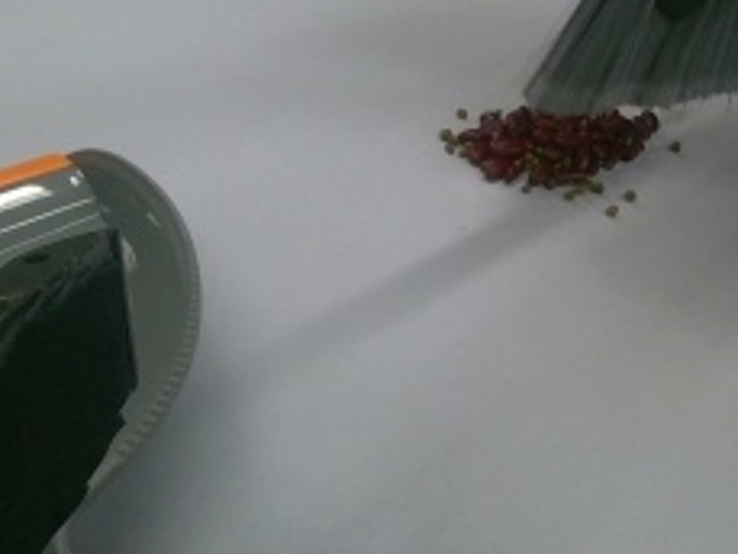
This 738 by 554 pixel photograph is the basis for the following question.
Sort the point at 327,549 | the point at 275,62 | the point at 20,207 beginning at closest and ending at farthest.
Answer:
1. the point at 327,549
2. the point at 20,207
3. the point at 275,62

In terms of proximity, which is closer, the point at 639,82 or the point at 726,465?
the point at 726,465

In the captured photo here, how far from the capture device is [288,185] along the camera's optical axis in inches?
10.60

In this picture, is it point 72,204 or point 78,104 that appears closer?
point 72,204

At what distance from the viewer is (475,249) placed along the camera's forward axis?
25.5 cm

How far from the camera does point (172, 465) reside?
0.180 meters

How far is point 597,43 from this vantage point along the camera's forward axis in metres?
0.259

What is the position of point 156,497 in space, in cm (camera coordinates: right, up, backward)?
(-5.1, -5.3, -17.3)

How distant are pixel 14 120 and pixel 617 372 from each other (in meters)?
0.240

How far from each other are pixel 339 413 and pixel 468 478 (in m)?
0.039

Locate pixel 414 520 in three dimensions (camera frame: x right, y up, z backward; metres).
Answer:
(0.012, -0.061, -0.177)

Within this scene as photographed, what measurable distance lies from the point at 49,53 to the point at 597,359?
0.267 metres

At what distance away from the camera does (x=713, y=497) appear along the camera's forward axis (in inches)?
7.58

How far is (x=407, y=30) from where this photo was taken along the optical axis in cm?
38.6

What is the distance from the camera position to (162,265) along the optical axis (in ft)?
0.673

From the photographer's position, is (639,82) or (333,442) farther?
(639,82)

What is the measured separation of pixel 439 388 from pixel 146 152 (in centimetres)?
14.8

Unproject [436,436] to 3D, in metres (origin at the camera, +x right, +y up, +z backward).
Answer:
(0.019, -0.044, -0.196)

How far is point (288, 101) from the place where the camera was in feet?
1.029

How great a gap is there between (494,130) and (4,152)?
19.9cm

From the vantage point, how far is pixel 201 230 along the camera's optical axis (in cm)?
24.4

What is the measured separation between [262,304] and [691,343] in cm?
14.5

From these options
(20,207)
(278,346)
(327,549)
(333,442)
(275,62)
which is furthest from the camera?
(275,62)
